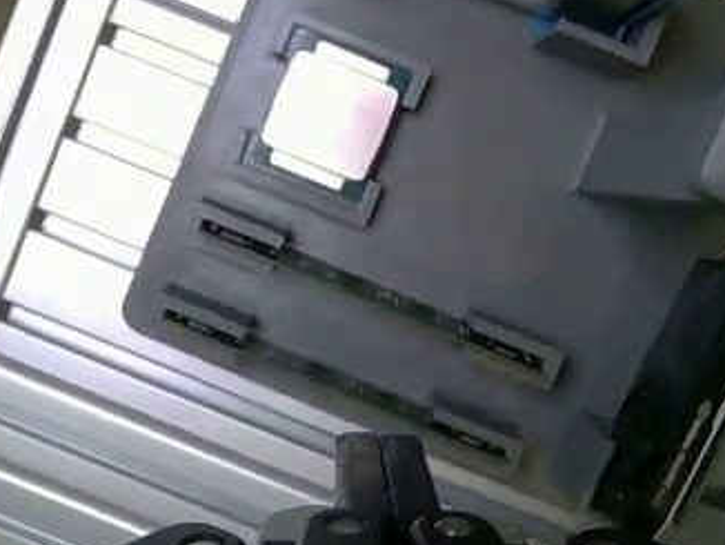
Relative to the camera, the ram near 376,296 sits at a depth of 13 in.
The gray tray near 557,250 and the ram near 376,296 sit about 3 in from each other.
From the lens, the gray tray near 557,250 is about 13 in away.
The spot at 314,112 lies at roughly 13 in from the camera.
